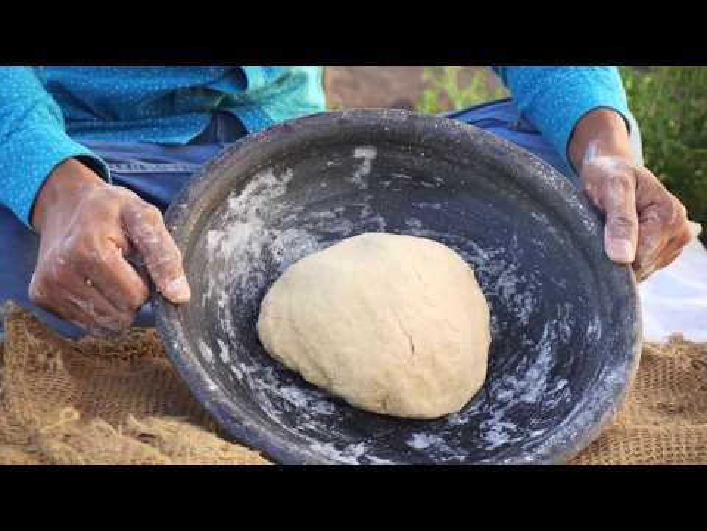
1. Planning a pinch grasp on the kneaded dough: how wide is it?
About 0.185m.
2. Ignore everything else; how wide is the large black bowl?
Maybe 0.381m.
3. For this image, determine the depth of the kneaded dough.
Looks like 1.099m.
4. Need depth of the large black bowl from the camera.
I'd say 1.183m.
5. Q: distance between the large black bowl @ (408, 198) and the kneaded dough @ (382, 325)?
approx 0.137m
